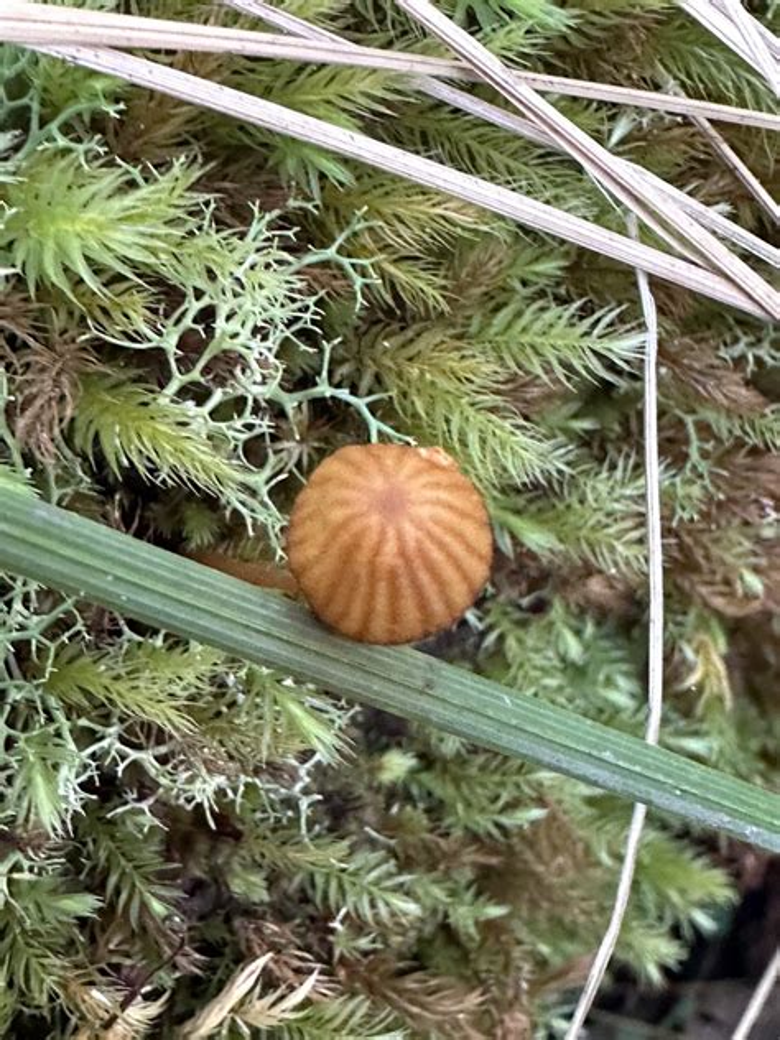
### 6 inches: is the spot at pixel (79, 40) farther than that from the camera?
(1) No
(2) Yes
(1)

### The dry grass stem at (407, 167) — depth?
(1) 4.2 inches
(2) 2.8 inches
(1)

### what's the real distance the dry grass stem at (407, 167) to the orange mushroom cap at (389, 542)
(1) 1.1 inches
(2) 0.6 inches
(1)

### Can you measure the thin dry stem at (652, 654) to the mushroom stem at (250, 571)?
1.2 inches

